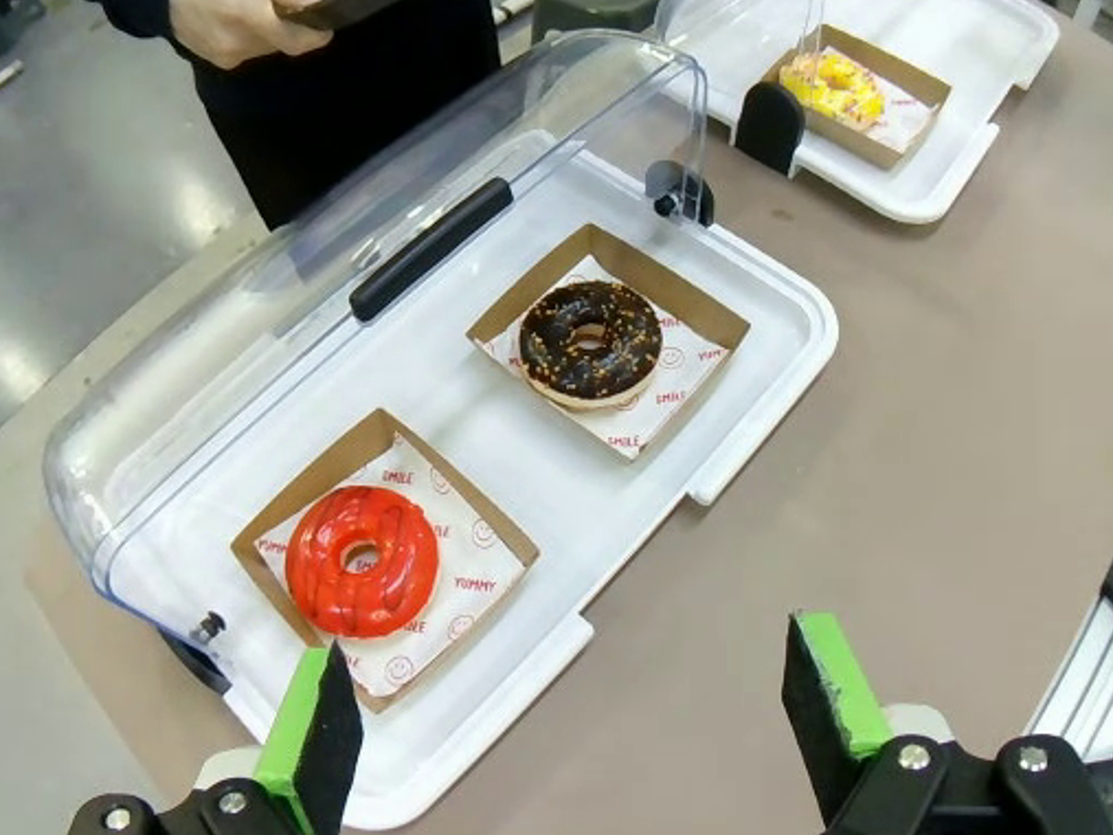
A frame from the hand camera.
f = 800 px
The chocolate donut located at [591, 337]: how wide (centimetres)? Digits only. 9.0
Depth estimate for the chocolate donut located at [591, 337], please. I need it in centimetres. Digits only. 51.4
